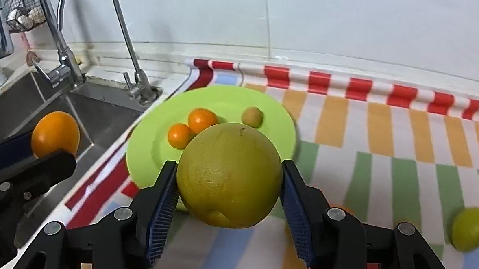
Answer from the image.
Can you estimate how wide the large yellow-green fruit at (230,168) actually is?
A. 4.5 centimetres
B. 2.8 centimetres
A.
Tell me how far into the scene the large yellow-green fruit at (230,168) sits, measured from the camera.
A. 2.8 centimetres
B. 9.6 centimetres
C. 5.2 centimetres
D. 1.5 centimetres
B.
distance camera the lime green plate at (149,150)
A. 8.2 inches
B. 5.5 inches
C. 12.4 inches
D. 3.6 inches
C.
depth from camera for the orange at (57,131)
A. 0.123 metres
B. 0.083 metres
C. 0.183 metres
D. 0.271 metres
A.
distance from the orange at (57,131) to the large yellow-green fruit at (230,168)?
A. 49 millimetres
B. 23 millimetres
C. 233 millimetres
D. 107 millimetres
D.
